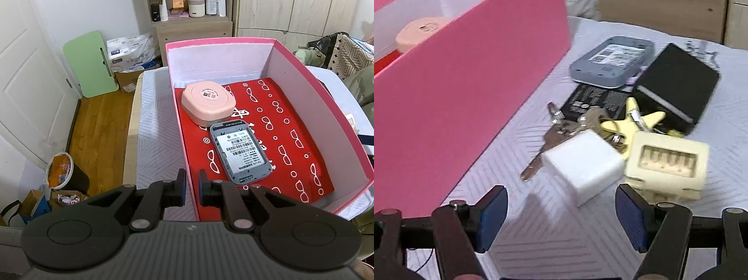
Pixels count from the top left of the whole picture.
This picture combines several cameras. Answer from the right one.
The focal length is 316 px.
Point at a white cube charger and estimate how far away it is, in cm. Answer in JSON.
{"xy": [584, 165], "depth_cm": 19.2}
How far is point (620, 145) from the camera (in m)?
0.219
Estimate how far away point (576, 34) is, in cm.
38.1
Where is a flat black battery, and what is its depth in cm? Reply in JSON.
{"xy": [594, 98], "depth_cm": 27.4}
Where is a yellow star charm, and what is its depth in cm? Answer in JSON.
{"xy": [635, 121], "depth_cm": 22.7}
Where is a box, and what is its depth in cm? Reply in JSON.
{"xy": [444, 117], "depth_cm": 19.8}
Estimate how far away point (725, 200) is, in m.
0.179
